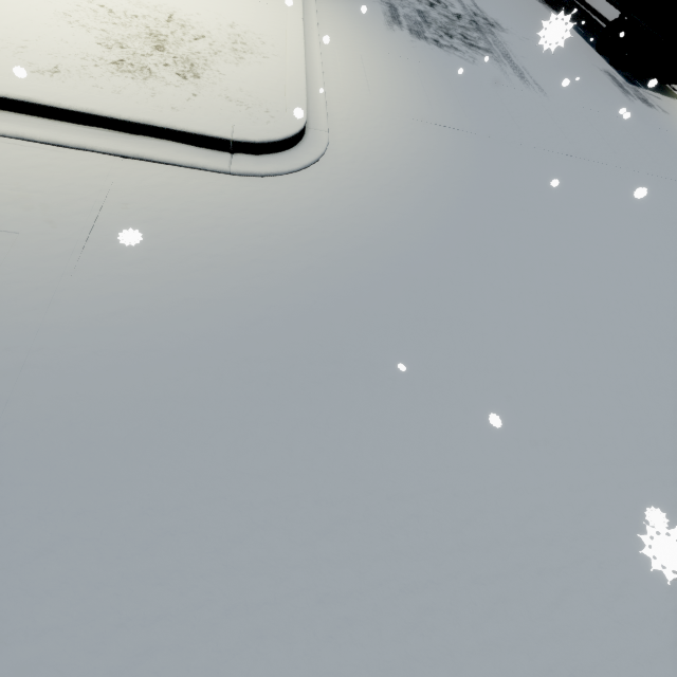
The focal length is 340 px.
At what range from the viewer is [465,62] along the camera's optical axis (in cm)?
924

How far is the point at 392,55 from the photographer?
27.1ft

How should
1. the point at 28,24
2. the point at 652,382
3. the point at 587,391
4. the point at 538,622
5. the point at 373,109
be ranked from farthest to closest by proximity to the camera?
the point at 373,109
the point at 28,24
the point at 652,382
the point at 587,391
the point at 538,622

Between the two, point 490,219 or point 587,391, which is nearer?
point 587,391

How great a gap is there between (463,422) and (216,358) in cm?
256

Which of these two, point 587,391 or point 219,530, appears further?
point 587,391

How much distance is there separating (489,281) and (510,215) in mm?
1874

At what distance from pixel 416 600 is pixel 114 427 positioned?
8.92 ft

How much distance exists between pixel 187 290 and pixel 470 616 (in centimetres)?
380

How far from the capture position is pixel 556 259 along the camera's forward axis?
5418 millimetres

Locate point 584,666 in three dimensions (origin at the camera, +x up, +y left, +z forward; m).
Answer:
(-2.55, -1.91, 2.63)

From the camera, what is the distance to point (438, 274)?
455 centimetres

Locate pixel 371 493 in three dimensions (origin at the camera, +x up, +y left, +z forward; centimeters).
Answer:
(-134, -29, 292)

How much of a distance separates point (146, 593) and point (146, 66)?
6527 millimetres

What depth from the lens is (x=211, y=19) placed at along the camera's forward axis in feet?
20.7

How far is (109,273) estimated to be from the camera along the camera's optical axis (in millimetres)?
3398

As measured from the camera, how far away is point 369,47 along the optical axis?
26.9ft

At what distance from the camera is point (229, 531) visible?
2.53 m

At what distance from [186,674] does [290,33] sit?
370 inches

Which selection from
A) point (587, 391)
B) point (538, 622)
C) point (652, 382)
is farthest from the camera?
point (652, 382)

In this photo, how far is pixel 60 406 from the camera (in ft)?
8.84

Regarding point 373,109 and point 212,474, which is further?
point 373,109

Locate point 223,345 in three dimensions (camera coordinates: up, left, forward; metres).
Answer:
(-0.07, 1.11, 3.29)
